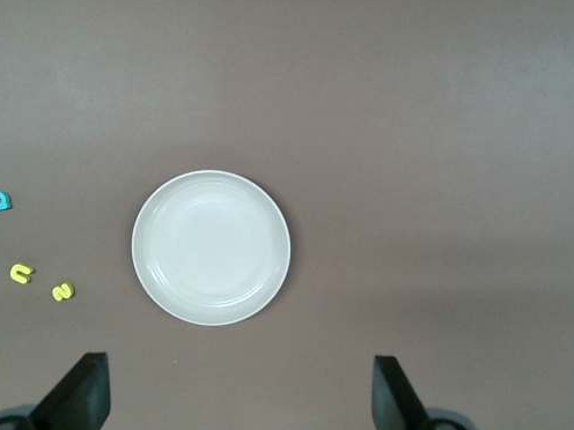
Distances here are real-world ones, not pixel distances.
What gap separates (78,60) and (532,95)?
569mm

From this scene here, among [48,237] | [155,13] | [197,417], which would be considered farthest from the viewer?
[197,417]

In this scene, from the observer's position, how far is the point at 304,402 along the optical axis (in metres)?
0.62

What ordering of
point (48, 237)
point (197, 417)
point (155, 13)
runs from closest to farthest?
point (155, 13) → point (48, 237) → point (197, 417)

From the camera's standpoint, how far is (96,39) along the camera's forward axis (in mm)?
542

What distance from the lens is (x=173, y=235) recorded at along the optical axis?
0.57 metres

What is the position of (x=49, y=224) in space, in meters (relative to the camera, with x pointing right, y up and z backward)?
(-0.312, -0.013, -0.577)

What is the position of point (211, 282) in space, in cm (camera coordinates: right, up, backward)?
(-9.9, -8.8, -58.4)

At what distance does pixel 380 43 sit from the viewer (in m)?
0.55

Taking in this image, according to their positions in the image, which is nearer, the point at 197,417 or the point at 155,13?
the point at 155,13

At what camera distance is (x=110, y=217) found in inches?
22.69

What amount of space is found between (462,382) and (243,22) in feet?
1.80

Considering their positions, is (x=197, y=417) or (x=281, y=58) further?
(x=197, y=417)

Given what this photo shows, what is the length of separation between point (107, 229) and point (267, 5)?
35.0cm

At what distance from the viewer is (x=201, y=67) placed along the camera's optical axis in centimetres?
54.8

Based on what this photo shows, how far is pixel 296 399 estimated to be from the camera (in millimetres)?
615

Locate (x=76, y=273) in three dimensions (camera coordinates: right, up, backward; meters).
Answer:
(-0.279, -0.078, -0.587)

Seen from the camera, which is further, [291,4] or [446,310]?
[446,310]

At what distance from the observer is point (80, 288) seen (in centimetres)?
59.1

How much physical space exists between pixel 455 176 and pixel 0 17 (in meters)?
0.60

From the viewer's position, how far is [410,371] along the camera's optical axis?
60.9cm

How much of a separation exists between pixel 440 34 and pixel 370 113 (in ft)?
0.42

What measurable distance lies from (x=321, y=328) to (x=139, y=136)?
344 millimetres
